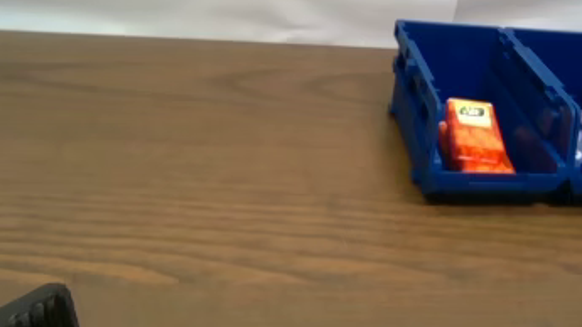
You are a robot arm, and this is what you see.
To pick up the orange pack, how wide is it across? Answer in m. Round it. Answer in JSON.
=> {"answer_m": 0.04}
